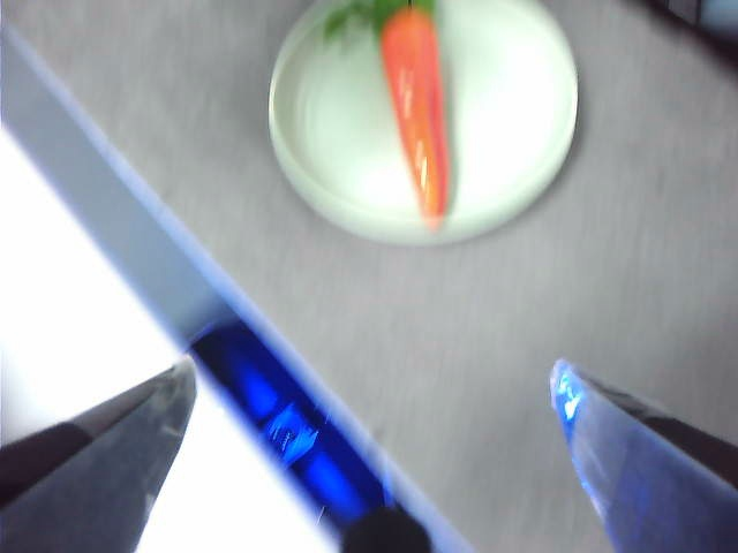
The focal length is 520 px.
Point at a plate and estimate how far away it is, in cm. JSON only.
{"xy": [509, 68], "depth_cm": 36.3}
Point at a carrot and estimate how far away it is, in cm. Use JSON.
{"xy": [404, 22], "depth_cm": 34.3}
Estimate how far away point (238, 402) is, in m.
0.32
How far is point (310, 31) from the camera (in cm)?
38.5
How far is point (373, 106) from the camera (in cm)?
36.5
